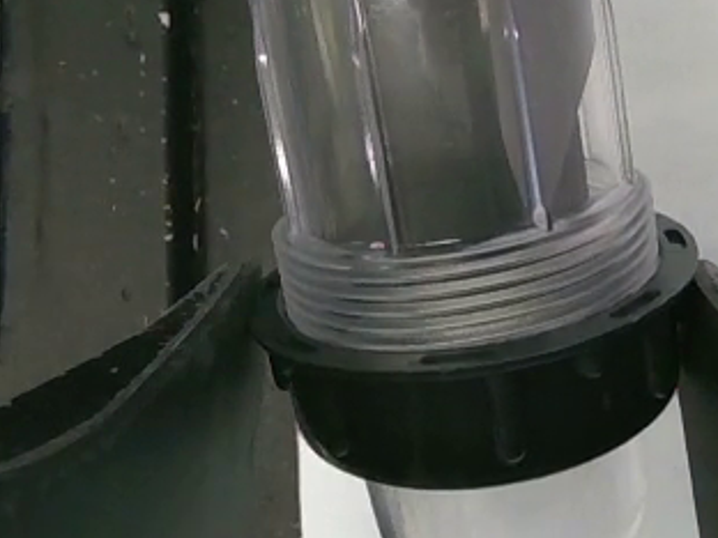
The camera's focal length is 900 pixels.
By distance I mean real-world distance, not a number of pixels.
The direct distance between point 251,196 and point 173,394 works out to 0.224 meters.
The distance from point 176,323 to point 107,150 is 0.228 meters.
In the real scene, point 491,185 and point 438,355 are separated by 0.023 meters, point to point.
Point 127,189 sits 0.327 meters from the camera.
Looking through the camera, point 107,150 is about 0.328 meters away.
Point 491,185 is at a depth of 0.116 meters.
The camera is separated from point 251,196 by 0.323 meters.
